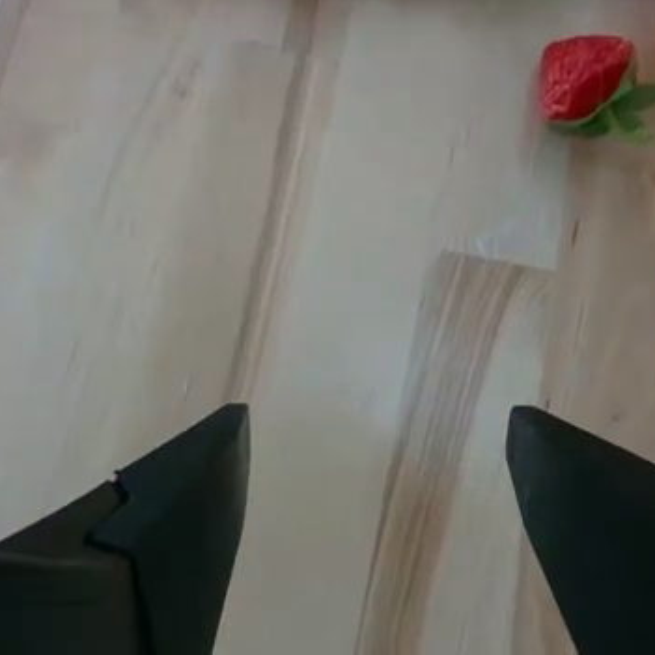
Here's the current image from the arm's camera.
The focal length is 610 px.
Question: How much up-down offset separates the small strawberry at pixel <583, 77> from the TCP's approach line in the tool frame?
Answer: I'd say 6.4 centimetres up.

